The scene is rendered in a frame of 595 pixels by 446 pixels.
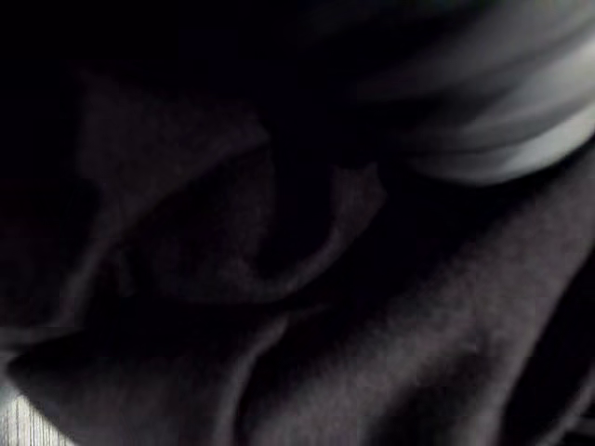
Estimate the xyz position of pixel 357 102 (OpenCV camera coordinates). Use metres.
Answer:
(0.012, -0.030, 0.065)

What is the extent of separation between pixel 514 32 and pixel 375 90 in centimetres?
2.6

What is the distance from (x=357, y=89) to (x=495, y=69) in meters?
0.034

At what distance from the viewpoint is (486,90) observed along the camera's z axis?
0.232 ft

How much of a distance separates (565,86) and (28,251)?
5.68 inches

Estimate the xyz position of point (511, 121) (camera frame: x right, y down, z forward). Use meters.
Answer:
(0.057, -0.031, 0.077)

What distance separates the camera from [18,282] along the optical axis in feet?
0.224

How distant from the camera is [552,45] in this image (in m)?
0.063

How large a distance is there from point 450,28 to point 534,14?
3.1 cm

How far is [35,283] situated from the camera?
70 millimetres

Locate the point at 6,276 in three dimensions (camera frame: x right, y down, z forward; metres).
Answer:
(-0.073, 0.011, 0.068)

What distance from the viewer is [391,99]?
0.061 m

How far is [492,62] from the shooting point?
0.066 metres

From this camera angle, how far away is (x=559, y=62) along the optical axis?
2.61 inches

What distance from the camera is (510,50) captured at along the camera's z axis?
6.4 centimetres

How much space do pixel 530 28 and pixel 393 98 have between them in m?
0.032

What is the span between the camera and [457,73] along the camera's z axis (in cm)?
6.8
